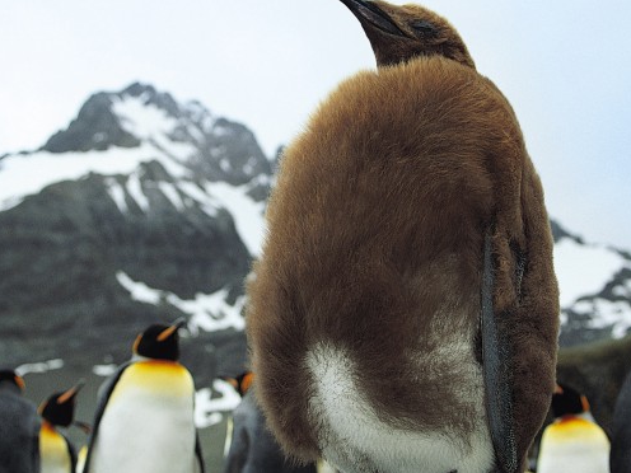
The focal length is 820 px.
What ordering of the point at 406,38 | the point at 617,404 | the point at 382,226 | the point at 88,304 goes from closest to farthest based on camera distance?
1. the point at 382,226
2. the point at 406,38
3. the point at 617,404
4. the point at 88,304

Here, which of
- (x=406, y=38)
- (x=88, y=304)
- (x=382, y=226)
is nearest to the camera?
(x=382, y=226)

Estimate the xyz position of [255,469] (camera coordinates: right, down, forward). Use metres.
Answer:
(-0.29, 1.14, 4.03)

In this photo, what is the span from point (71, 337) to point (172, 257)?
2613 mm

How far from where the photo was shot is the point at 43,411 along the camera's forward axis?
15.9 feet

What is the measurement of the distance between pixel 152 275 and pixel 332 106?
1616 cm

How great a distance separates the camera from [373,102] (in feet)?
4.11

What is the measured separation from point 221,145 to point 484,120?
733 inches

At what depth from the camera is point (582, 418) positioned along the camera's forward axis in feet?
12.7

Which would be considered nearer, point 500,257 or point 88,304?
point 500,257

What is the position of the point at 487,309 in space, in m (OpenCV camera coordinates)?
(0.25, 0.11, 1.18)

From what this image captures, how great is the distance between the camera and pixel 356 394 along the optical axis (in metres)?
1.21

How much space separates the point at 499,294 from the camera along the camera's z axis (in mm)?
1177

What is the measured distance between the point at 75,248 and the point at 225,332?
3.71 meters

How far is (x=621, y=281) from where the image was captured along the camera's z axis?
1139 centimetres

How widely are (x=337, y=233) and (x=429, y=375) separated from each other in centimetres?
25

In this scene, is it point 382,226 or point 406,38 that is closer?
point 382,226

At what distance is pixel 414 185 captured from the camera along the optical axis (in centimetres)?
120

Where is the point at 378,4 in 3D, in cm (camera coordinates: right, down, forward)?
(11, -41, 145)

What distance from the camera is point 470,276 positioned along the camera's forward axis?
1197 mm

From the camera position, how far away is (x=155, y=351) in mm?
3599

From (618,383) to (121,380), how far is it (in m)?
4.42

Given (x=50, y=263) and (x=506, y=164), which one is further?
(x=50, y=263)
